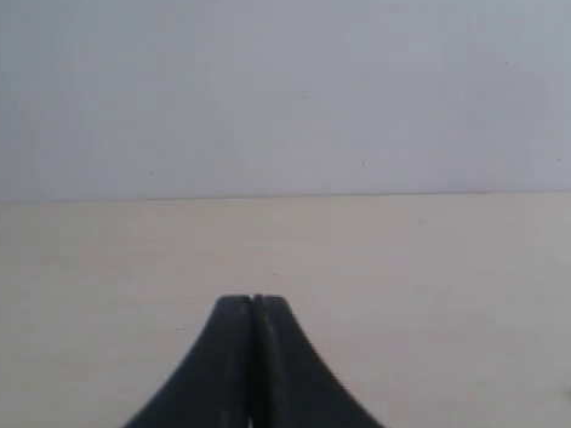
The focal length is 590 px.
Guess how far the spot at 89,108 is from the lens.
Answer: Roughly 25.0 inches.
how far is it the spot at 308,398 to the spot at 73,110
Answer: I'd say 24.2 inches.
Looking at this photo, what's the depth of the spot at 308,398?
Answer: Somewhere near 3.2 inches.
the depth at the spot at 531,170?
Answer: About 28.8 inches.
